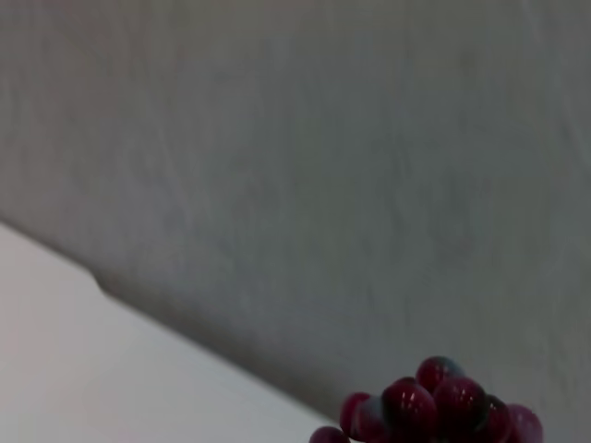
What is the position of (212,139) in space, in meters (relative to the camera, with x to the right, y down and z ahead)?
(-0.082, -0.076, 0.515)

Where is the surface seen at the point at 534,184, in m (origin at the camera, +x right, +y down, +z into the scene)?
(0.171, -0.029, 0.416)

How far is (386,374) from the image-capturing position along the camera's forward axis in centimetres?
52.3

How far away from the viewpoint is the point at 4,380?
43.8cm

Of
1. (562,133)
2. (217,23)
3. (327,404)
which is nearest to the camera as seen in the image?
(562,133)

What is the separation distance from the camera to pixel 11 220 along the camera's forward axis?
2.211 feet

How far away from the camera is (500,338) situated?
18.47 inches

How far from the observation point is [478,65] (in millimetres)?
403

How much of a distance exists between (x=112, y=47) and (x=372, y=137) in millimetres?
263

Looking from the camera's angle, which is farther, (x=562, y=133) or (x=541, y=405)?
(x=541, y=405)

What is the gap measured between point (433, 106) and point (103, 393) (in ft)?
1.149

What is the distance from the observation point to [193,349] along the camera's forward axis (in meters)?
0.560

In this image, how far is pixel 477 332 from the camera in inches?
18.71

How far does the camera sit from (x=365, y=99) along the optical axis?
44.4 centimetres

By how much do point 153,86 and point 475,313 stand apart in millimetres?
351

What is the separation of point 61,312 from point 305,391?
25.0cm

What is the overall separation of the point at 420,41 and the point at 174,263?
1.101 ft

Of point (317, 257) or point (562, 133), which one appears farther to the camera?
point (317, 257)

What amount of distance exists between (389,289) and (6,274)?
385 millimetres

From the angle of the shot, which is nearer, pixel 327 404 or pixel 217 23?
pixel 217 23

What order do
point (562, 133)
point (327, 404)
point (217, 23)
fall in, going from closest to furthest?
point (562, 133), point (217, 23), point (327, 404)

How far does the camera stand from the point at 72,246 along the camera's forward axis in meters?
0.648

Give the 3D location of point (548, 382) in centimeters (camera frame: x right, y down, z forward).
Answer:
(20.3, 13.2, 46.6)
